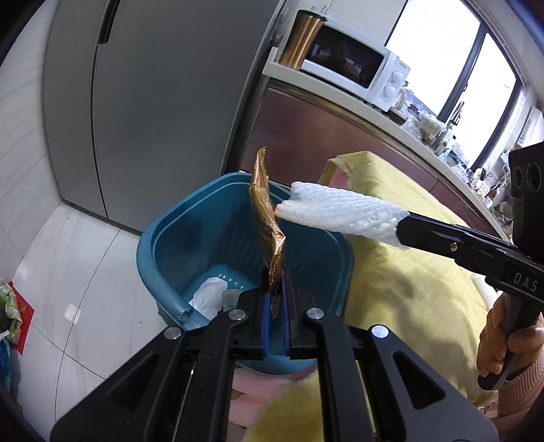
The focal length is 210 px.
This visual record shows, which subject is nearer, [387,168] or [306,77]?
[387,168]

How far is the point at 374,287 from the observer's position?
5.95 inches

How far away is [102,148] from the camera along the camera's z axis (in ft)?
1.688

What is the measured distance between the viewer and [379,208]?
0.464ft

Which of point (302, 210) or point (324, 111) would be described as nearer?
point (302, 210)

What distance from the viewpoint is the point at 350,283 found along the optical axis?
18.8 cm

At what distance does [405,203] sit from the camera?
280 mm

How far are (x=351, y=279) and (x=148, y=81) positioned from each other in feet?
2.034

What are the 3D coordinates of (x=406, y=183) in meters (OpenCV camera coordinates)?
(0.271, -0.074, 0.362)

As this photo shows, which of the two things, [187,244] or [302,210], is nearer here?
[302,210]

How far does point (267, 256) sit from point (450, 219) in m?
0.491

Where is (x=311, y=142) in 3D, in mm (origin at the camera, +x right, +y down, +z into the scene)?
(116, -238, 606)

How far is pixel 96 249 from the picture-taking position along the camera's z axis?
68.6cm

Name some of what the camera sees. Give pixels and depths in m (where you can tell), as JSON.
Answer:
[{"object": "gold foil wrapper", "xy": [265, 218], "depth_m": 0.112}, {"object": "microwave", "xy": [354, 68], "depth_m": 0.574}, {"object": "copper tumbler", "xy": [303, 37]}, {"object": "grey fridge", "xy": [153, 102], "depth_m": 0.432}, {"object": "foam net sleeve", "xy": [340, 209]}, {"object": "open blue bin", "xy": [163, 238], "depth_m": 0.180}]

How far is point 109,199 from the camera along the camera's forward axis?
2.214 feet

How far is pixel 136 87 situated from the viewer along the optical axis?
0.393 m

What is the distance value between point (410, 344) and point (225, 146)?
22.09 inches

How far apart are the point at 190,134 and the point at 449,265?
634 mm
